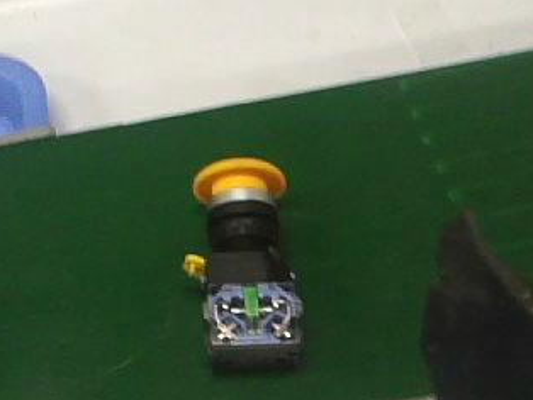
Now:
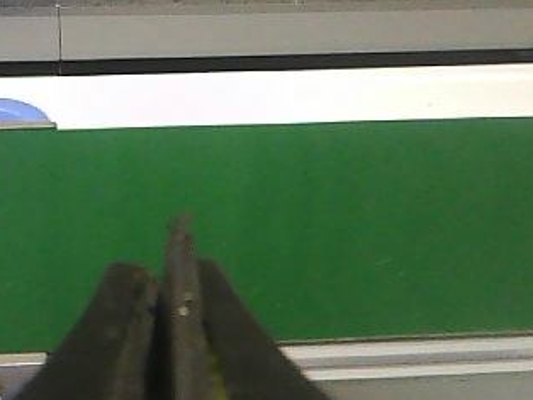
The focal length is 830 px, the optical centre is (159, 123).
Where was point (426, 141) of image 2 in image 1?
[464, 94]
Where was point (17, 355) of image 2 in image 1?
out of view
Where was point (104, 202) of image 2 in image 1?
[120, 239]
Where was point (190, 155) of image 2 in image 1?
[204, 152]
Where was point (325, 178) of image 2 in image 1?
[354, 170]
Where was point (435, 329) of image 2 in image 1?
hidden
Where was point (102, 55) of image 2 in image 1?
out of view
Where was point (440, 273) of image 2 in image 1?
hidden
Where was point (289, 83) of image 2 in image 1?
out of view
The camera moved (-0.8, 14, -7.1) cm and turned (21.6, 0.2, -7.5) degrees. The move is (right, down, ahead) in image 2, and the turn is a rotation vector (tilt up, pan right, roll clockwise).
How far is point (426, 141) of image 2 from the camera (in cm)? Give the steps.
In image 1: (464, 94)
Lens distortion: small
Without the rotation = (464, 94) rotated by (-21.6, -0.2, 7.5) degrees = (462, 462)
Disparity in y = 462 - 141 = 321 px
Pixels from centre = 462 - 123 = 339 px
Depth = (focal length * move down - pixels from centre * move ahead) / disparity = (830 * 14 - 339 * (-7.1)) / 321 = (11620 - (-2406.9)) / 321 = 14026.9 / 321 = 43.7 cm
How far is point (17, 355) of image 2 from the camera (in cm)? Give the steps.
In image 1: out of view, so can't triangulate
Estimated depth: about 31.0 cm
